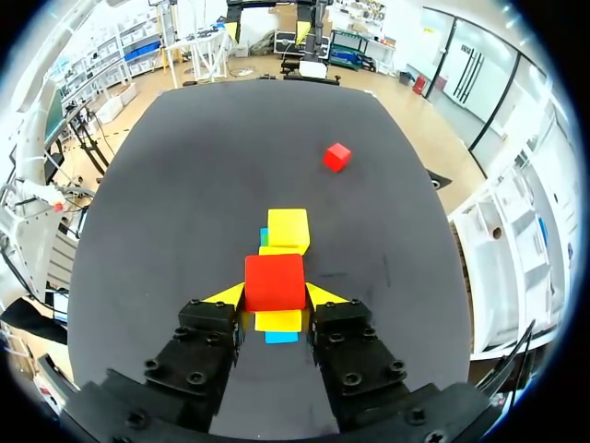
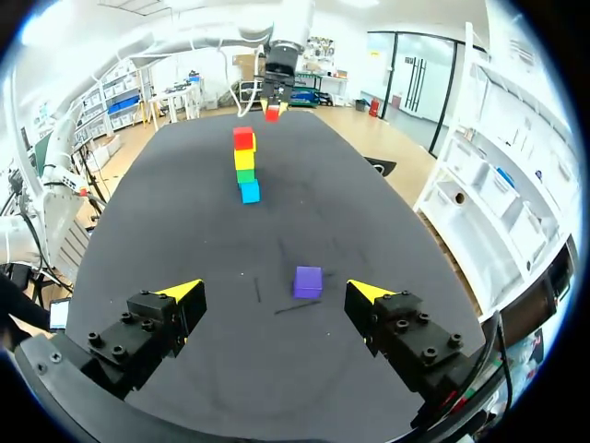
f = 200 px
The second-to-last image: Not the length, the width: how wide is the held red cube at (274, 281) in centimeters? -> 3.3
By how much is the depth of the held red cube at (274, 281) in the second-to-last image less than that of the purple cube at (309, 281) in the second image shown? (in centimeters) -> 10.7
